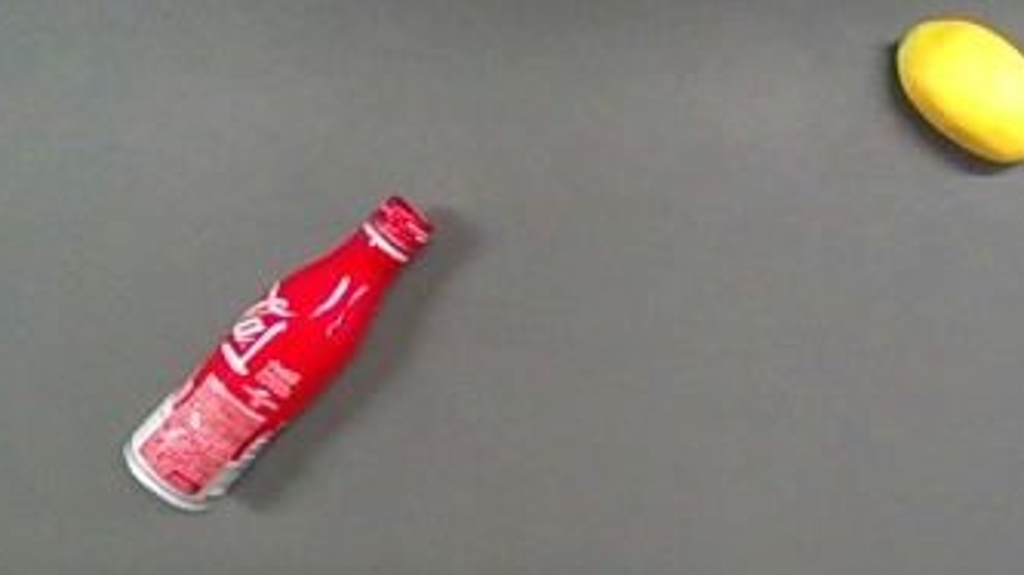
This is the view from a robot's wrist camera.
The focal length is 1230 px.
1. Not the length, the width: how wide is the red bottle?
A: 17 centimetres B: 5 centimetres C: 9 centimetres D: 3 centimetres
B
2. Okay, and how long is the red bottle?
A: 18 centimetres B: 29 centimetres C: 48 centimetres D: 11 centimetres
A
